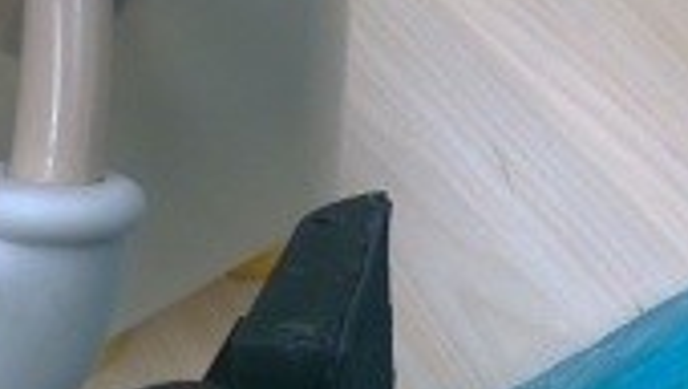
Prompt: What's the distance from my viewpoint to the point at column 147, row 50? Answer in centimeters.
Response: I'd say 18.7 cm.

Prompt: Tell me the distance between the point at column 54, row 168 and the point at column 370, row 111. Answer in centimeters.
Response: That's roughly 27.2 cm.

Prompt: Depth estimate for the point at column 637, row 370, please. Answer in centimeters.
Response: The depth is 31.8 cm.

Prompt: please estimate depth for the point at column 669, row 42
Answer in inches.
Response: The point at column 669, row 42 sits about 16.9 in away.

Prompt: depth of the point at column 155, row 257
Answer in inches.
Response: The point at column 155, row 257 sits about 10.1 in away.

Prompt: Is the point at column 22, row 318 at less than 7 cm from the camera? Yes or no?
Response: no

